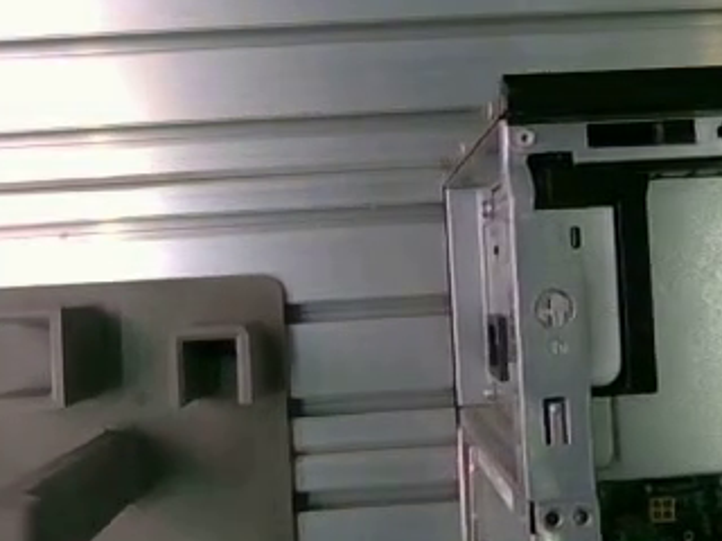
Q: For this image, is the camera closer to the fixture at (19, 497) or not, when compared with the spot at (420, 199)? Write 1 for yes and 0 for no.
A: 1
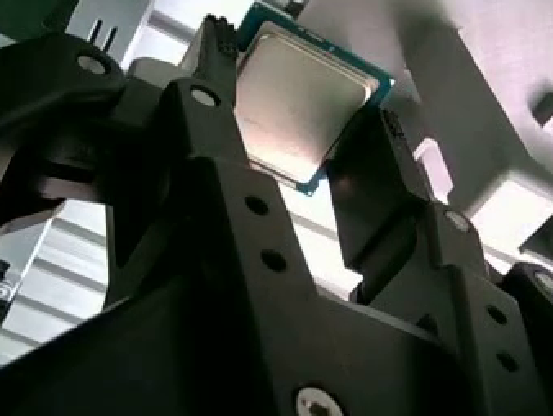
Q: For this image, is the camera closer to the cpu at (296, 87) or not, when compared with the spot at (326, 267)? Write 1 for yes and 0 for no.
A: 1
